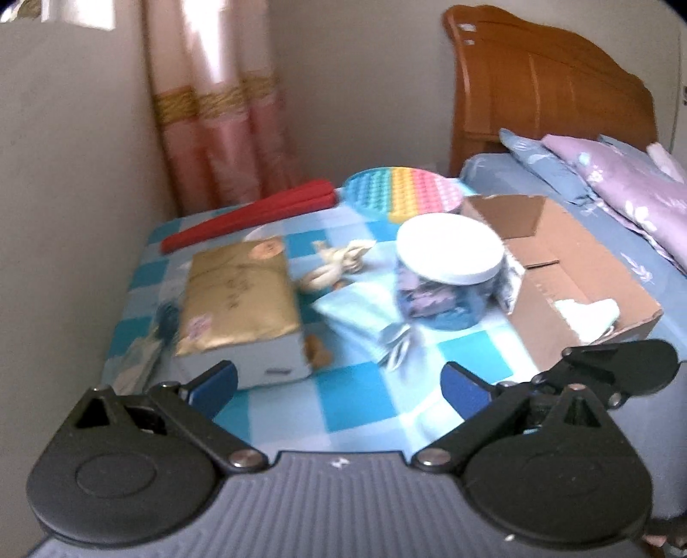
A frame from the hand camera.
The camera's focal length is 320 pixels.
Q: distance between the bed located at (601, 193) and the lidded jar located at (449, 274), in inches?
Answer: About 33.2 in.
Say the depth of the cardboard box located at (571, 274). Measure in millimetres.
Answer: About 311 mm.
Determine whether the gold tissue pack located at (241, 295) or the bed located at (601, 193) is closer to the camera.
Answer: The gold tissue pack.
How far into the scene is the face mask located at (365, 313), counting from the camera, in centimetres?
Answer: About 24.6 cm.
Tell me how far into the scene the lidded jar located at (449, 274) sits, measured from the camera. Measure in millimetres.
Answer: About 236 mm.
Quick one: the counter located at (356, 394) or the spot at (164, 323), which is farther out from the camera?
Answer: The spot at (164, 323).
